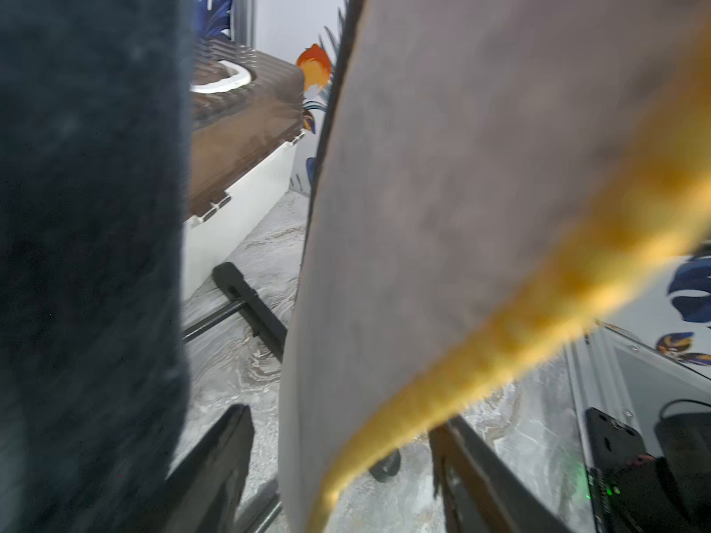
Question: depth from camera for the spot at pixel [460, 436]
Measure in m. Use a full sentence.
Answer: The z-distance from the camera to the spot at pixel [460, 436] is 0.079 meters.

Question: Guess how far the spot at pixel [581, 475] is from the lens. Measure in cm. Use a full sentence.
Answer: From the lens, the spot at pixel [581, 475] is about 38.0 centimeters away.

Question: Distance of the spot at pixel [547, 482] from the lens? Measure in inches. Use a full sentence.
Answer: The spot at pixel [547, 482] lies at roughly 14.3 inches from the camera.

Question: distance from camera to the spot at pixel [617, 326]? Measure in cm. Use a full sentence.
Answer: From the lens, the spot at pixel [617, 326] is about 58.7 centimeters away.

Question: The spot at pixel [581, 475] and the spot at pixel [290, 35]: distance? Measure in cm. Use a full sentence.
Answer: Measured point to point, the spot at pixel [581, 475] and the spot at pixel [290, 35] are 74.9 centimeters apart.

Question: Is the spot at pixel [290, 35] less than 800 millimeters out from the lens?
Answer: yes

